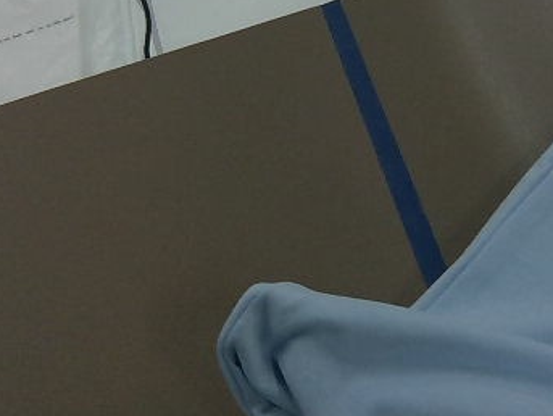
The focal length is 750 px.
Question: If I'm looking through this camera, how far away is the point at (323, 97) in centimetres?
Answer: 34.3 cm

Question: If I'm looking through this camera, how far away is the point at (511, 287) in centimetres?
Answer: 28.1 cm

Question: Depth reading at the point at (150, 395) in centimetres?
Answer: 29.5 cm

